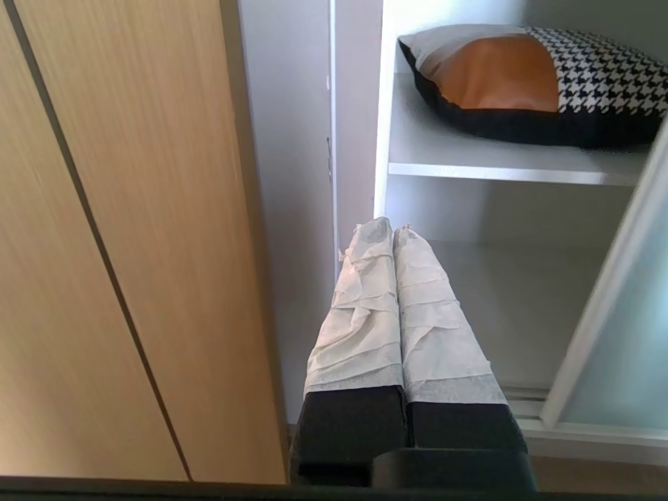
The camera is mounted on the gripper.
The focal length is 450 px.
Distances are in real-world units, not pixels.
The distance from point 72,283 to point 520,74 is 0.64 m.
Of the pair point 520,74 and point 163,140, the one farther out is point 520,74.
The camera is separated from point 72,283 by 0.51 m.
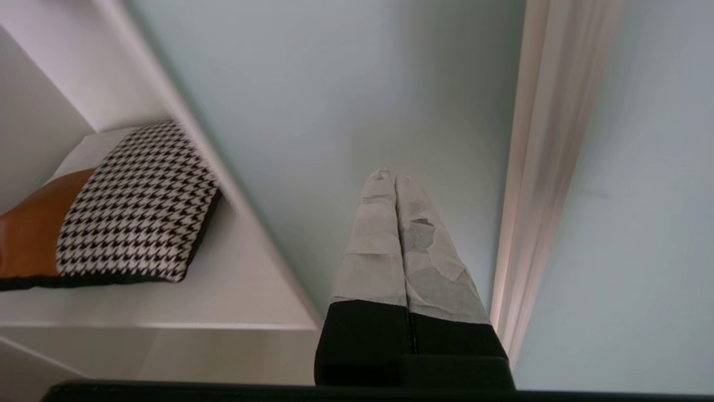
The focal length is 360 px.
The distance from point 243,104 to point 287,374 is 0.88 m.
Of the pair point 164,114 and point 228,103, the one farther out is point 164,114.
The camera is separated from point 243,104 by 0.18 m.
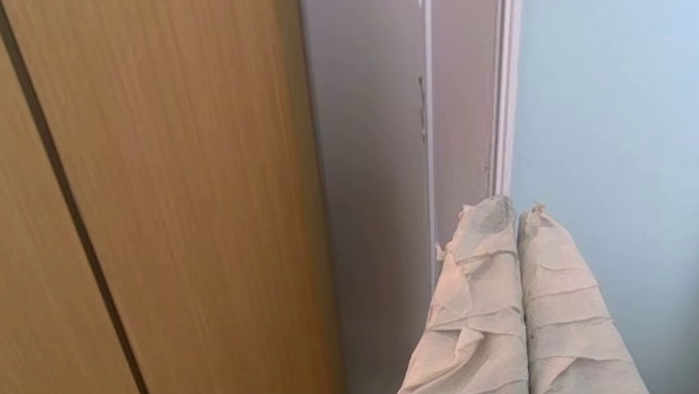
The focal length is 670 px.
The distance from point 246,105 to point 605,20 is 0.26 m.
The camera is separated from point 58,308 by 0.55 m.
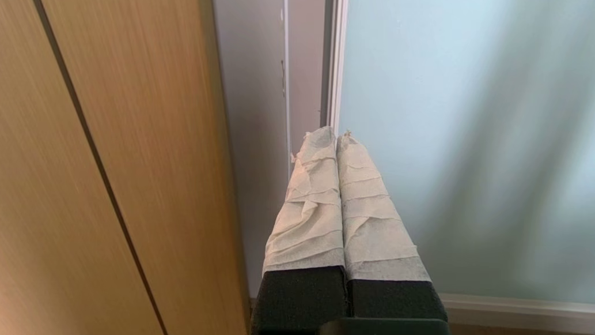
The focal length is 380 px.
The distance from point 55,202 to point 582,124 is 0.77 m.
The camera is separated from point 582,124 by 0.54 m.
